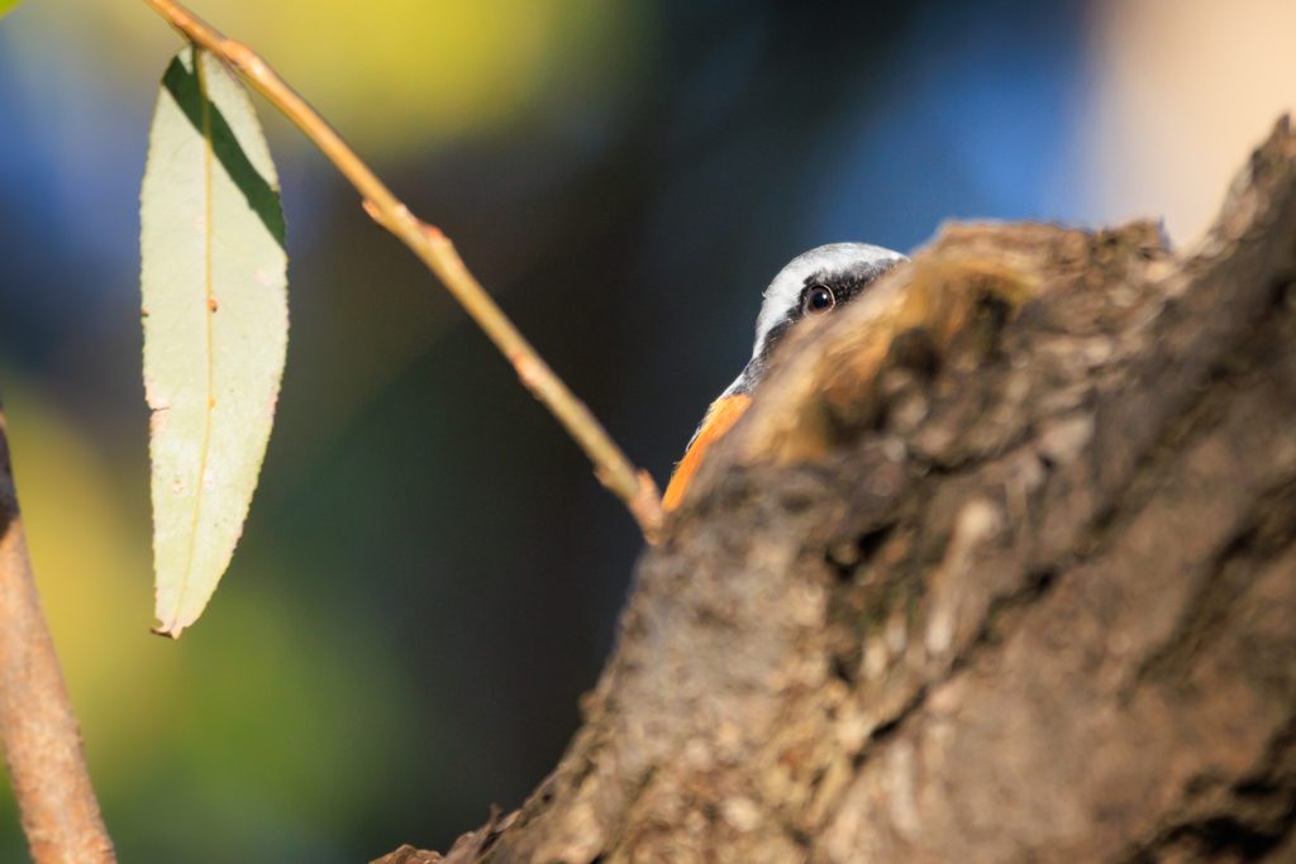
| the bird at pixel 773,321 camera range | 22.0 cm |
